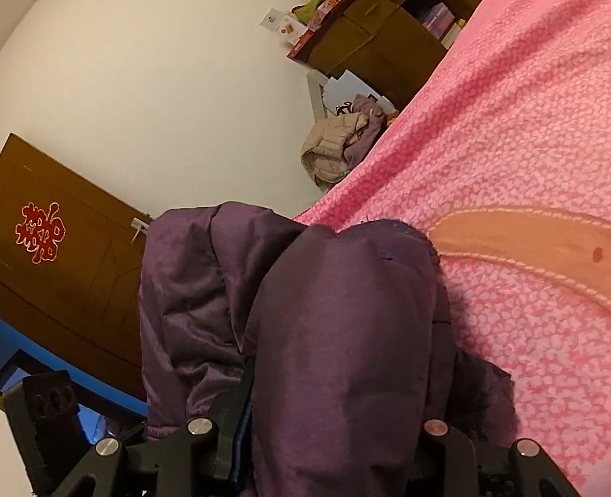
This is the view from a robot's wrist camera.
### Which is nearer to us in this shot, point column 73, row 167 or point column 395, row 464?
point column 395, row 464

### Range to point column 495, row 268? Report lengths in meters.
roughly 0.147 metres

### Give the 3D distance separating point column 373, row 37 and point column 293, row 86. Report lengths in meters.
roughly 0.535 metres

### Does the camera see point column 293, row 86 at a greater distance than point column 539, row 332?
yes

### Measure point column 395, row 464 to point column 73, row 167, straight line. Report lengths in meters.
roughly 1.699 metres

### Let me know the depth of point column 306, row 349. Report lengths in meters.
roughly 0.079 metres

